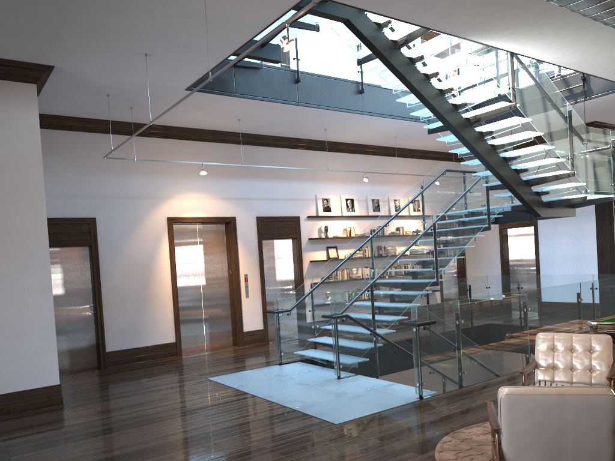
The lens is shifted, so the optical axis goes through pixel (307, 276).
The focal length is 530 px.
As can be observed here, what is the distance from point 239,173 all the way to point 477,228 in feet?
16.1

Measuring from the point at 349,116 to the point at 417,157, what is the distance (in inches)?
176

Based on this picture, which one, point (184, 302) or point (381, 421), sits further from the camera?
point (184, 302)

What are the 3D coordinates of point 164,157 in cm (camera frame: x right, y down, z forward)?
(-272, -226, 1017)

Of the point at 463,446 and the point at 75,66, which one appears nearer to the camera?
the point at 463,446

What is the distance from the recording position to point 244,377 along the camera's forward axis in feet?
26.6

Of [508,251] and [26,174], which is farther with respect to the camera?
[508,251]

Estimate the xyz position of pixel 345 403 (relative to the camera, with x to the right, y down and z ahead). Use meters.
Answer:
(0.45, 1.51, 6.33)

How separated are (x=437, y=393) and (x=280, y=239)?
6.20 meters

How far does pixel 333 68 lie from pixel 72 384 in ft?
22.9

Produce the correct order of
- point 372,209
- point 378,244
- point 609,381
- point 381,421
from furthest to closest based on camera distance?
point 372,209 → point 378,244 → point 381,421 → point 609,381

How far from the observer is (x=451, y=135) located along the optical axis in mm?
8509

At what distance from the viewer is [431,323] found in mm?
6243

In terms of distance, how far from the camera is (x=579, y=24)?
655cm

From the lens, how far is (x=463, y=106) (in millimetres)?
7787

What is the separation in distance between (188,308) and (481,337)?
601cm

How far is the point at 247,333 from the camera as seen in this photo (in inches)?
439

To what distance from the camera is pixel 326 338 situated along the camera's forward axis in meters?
9.07

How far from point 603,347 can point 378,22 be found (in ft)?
15.9

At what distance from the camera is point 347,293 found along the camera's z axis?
9.68 m

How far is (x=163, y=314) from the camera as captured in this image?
33.2 feet

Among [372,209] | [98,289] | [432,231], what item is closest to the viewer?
[432,231]

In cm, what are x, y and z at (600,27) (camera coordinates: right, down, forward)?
(368, -311, 668)
